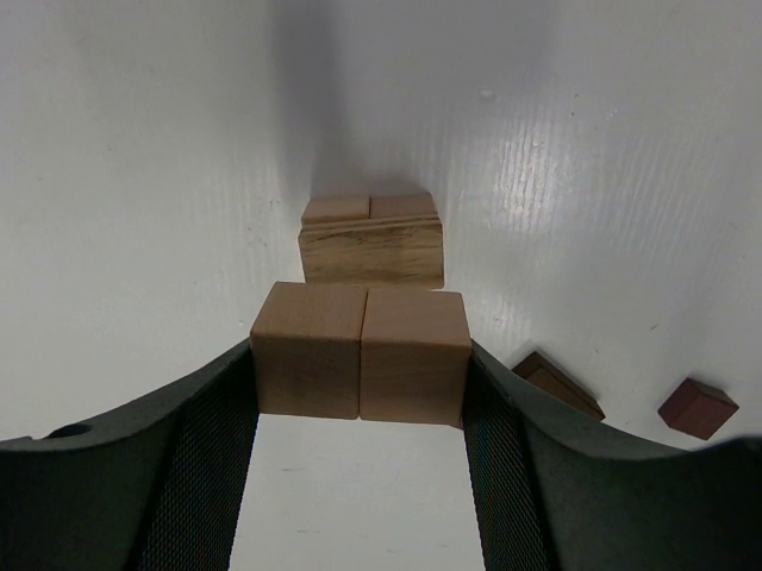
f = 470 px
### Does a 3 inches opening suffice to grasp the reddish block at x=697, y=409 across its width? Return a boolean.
True

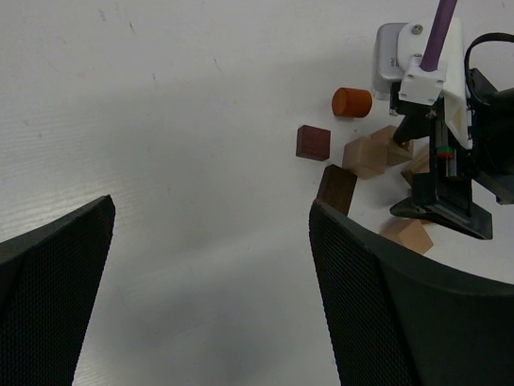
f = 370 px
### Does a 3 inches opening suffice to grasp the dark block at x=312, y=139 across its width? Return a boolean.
True

